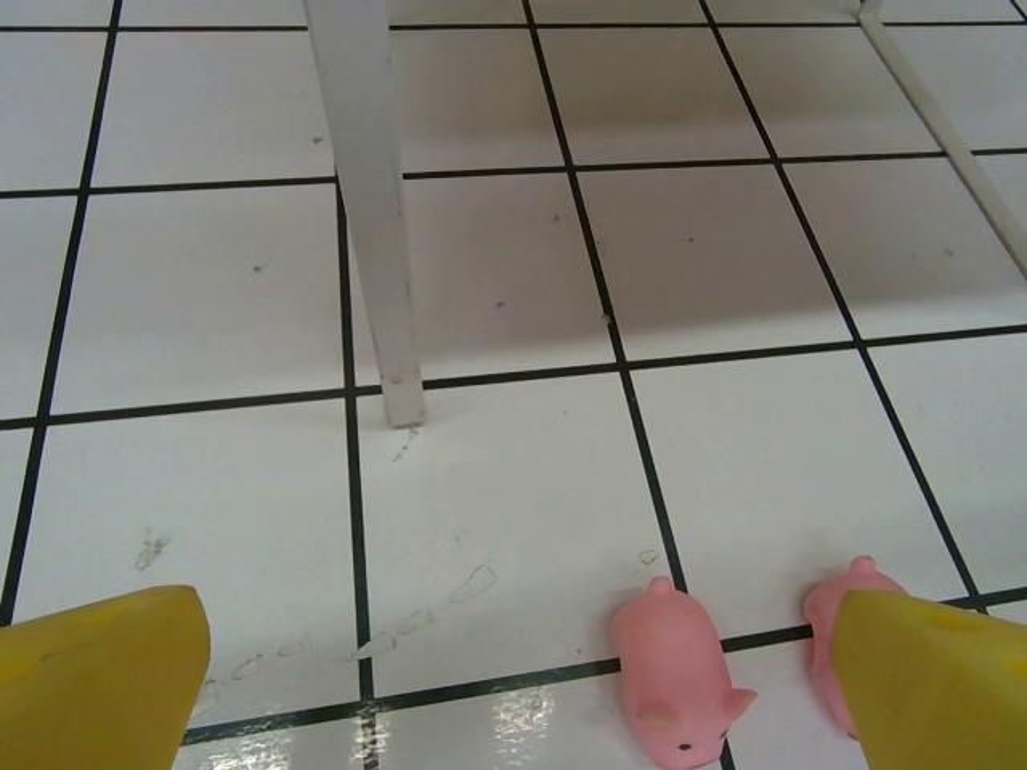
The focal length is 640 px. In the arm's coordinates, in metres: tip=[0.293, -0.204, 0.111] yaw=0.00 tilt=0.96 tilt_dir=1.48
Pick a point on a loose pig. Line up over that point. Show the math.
Loose pig: pixel (677, 674)
Where the gripper would land: (472, 673)
Offset right in the image ~ 0.052 m
Offset up in the image ~ -0.001 m
Image right, in the arm's axes = (cos(yaw), sin(yaw)) = (cos(0.00), sin(0.00)) = (1.000, 0.000)
Image up, in the arm's axes = (-sin(yaw), cos(yaw)) = (0.000, 1.000)
Move = offset right * image right + offset up * image up = 0.052 * (1.000, 0.000) + (-0.001) * (0.000, 1.000) = (0.052, -0.001) m
New position = tip + move = (0.293, -0.204) + (0.052, -0.001) = (0.345, -0.205) m
Length of the move = sqrt(0.052**2 + (-0.001)**2) = 0.052 m
Lined up before the move (within 0.02 m)? 0.052 >= 0.02, so no
